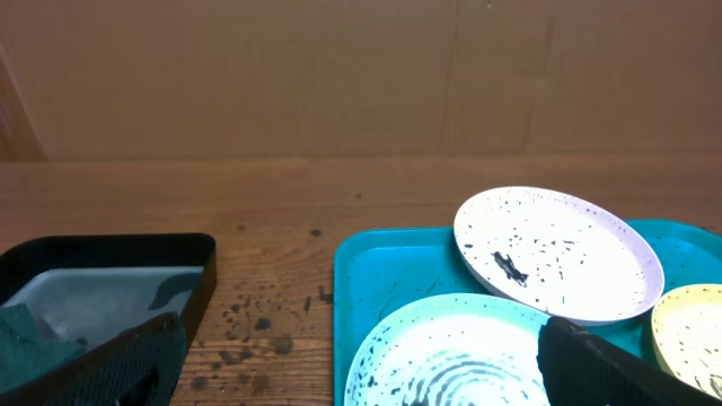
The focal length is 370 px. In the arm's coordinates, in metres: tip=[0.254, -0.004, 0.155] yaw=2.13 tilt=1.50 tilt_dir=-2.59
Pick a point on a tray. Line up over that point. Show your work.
Tray: at (399, 265)
Where the gripper would land: below the picture
Gap right in the picture: about 0.042 m
Gap up in the picture: about 0.222 m
Picture right, in the arm's axes = (cos(yaw), sin(yaw)) = (cos(2.13), sin(2.13)) = (-0.531, 0.848)
Picture up, in the arm's axes = (-sin(yaw), cos(yaw)) = (-0.848, -0.531)
Move = gap right * picture right + gap up * picture up = 0.042 * (-0.531, 0.848) + 0.222 * (-0.848, -0.531) = (-0.211, -0.082) m
Goal = tip + move = (0.254, -0.004) + (-0.211, -0.082) = (0.043, -0.086) m
Length of the move = sqrt((-0.211)^2 + (-0.082)^2) = 0.226 m
Lined up to begin with (within 0.02 m)? 0.226 >= 0.02, so no
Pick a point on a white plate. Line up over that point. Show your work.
White plate: at (590, 264)
Where the gripper would land: below the picture
Gap right in the picture: about 0.225 m
Gap up in the picture: about 0.211 m
Picture right, in the arm's axes = (cos(yaw), sin(yaw)) = (cos(2.13), sin(2.13)) = (-0.531, 0.848)
Picture up, in the arm's axes = (-sin(yaw), cos(yaw)) = (-0.848, -0.531)
Move = gap right * picture right + gap up * picture up = 0.225 * (-0.531, 0.848) + 0.211 * (-0.848, -0.531) = (-0.298, 0.079) m
Goal = tip + move = (0.254, -0.004) + (-0.298, 0.079) = (-0.044, 0.075) m
Length of the move = sqrt((-0.298)^2 + 0.079^2) = 0.308 m
Lined up to begin with (within 0.02 m)? 0.308 >= 0.02, so no
